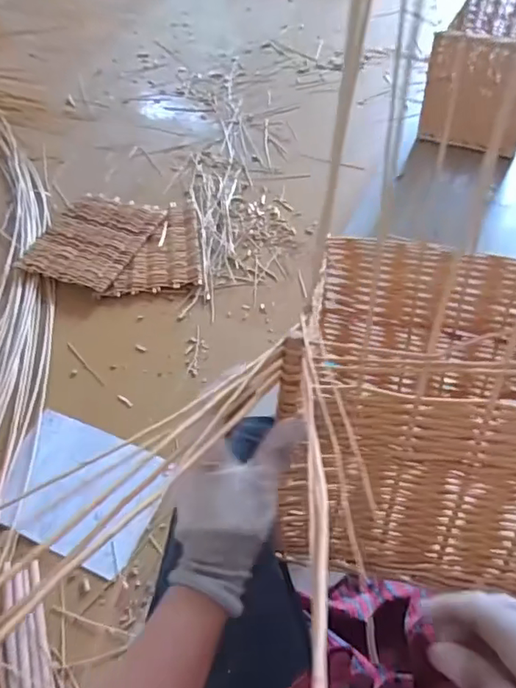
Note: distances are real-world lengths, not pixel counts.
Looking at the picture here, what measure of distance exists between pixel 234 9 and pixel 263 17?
0.146 meters

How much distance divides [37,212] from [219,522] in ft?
4.087

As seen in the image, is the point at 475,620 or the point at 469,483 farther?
the point at 469,483

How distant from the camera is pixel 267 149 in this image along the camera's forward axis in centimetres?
150.8

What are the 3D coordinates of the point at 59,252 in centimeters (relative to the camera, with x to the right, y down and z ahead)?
(-47.3, -21.8, 127.6)

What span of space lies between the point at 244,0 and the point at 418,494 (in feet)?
6.973

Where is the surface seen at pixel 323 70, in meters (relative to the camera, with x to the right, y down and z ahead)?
(0.207, -0.863, 1.691)

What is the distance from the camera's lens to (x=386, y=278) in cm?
66.7

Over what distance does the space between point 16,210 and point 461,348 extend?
120.4cm

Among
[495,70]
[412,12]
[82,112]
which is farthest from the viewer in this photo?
[412,12]

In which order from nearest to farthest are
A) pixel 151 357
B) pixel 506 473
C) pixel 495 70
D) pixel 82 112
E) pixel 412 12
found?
1. pixel 506 473
2. pixel 151 357
3. pixel 495 70
4. pixel 82 112
5. pixel 412 12

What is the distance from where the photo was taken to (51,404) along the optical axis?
3.546 feet

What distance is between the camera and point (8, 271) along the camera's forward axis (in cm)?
126.9

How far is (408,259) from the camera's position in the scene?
0.657 m

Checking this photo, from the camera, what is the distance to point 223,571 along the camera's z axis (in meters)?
0.383

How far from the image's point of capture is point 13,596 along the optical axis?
0.848 m

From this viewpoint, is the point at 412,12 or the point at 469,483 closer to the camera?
the point at 469,483

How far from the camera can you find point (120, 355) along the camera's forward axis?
3.737ft

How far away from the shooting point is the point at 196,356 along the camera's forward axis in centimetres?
113.0

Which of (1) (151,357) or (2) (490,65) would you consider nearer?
(1) (151,357)

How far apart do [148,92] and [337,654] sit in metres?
1.680

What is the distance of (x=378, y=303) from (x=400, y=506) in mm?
264

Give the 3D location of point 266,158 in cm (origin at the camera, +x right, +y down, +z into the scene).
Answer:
(2.3, -51.3, 148.3)
